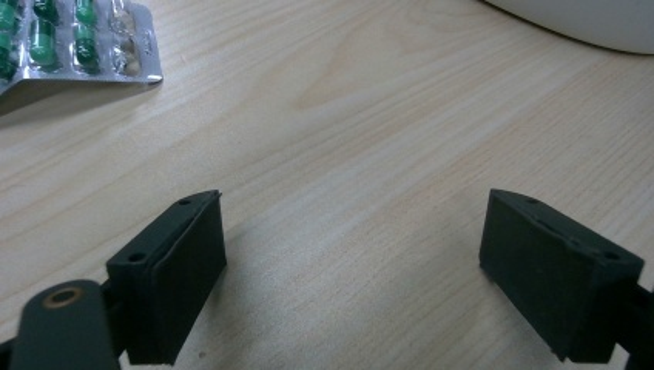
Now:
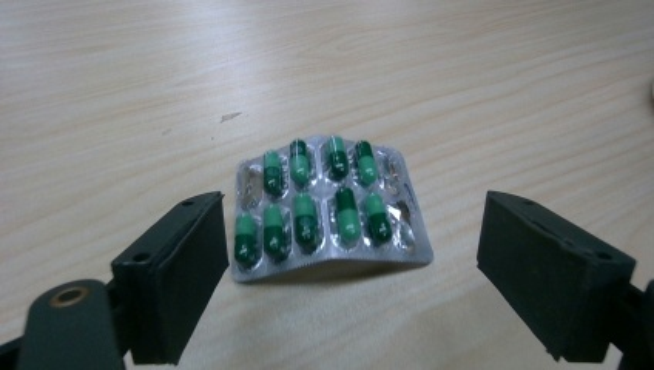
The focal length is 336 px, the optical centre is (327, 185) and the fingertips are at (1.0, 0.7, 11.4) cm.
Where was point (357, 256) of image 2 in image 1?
[57, 77]
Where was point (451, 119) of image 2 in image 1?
out of view
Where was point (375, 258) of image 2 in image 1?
[82, 78]
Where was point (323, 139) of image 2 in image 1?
out of view
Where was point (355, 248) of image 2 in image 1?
[56, 71]
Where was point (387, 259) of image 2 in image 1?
[98, 80]
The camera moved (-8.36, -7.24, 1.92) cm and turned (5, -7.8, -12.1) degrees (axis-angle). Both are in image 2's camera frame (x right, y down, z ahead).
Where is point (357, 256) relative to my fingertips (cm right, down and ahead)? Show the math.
In image 1: (57, 77)
Lens distortion: small
Without the rotation = (57, 77) rotated by (-5, 7.8, 12.1) degrees = (153, 73)
Parallax in x = 153 − 357 = -204 px
Pixels from centre = 153 − 327 = -174 px
Depth = (focal length × move right − pixels from centre × move ahead) ÷ parallax = (336 × (-8.36) − (-174) × 1.92) ÷ (-204) = (-2808.96 − (-334.08)) ÷ (-204) = -2474.88 ÷ (-204) = 12.1 cm
Right of the camera = (x − centre x) × depth ÷ focal length = (357 − 327) × 12.1 ÷ 336 = 1.1 cm
Down from the camera = (y − centre y) × depth ÷ focal length = (256 − 185) × 12.1 ÷ 336 = 2.6 cm
Offset = (right, down, depth) − fingertips = (1.1, 2.6, 12.1) − (1.0, 0.7, 11.4) = (0.1, 1.9, 0.7) cm
Between the fingers? no
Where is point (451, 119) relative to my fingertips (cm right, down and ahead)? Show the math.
In image 1: out of view, so can't triangulate
Depth ≈ 17.8 cm
Right of the camera = (x − centre x) × depth ÷ focal length = (451 − 327) × 17.8 ÷ 336 = 6.6 cm
Down from the camera = (y − centre y) × depth ÷ focal length = (119 − 185) × 17.8 ÷ 336 = -3.5 cm
Offset = (right, down, depth) − fingertips = (6.6, -3.5, 17.8) − (1.0, 0.7, 11.4) = (5.6, -4.2, 6.4) cm
Between the fingers? no
